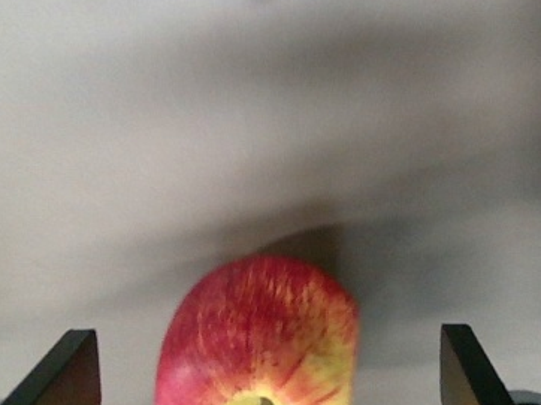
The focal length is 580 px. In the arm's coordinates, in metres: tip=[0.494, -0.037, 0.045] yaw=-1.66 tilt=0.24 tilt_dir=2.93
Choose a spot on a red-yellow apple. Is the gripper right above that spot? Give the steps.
Red-yellow apple: pixel (256, 360)
Where the gripper would land: (278, 300)
Error right in the image ≈ -0.006 m
Error up in the image ≈ -0.011 m
Image right, in the arm's axes = (cos(yaw), sin(yaw)) = (cos(-1.66), sin(-1.66)) = (-0.089, -0.996)
Image up, in the arm's axes = (-sin(yaw), cos(yaw)) = (0.996, -0.089)
Move = error right * image right + error up * image up = -0.006 * (-0.089, -0.996) + (-0.011) * (0.996, -0.089) = (-0.010, 0.007) m
Target = tip + move = (0.494, -0.037) + (-0.010, 0.007) = (0.484, -0.030) m
Distance to move = sqrt((-0.010)^2 + 0.007^2) = 0.012 m
Lined up (within 0.02 m)? 0.012 < 0.02, so yes
